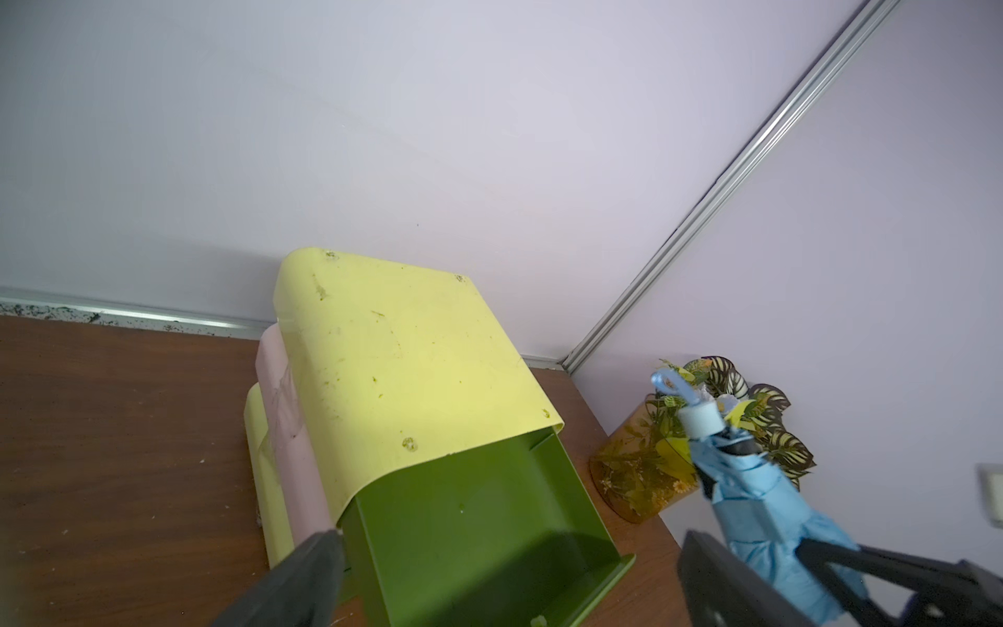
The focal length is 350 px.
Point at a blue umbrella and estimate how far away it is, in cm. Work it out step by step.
Position in the image: (764, 514)
Endpoints: (718, 521), (776, 465)
Size in pixels = sqrt((776 - 718)^2 + (521 - 465)^2) = 81 px
True size: about 6.3 cm
Distance from the camera = focal length * true size / size in pixels = 350 * 6.3 / 81 = 27.2 cm
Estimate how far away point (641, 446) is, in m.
0.601
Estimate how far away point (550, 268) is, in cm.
68.5
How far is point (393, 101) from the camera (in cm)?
39.2
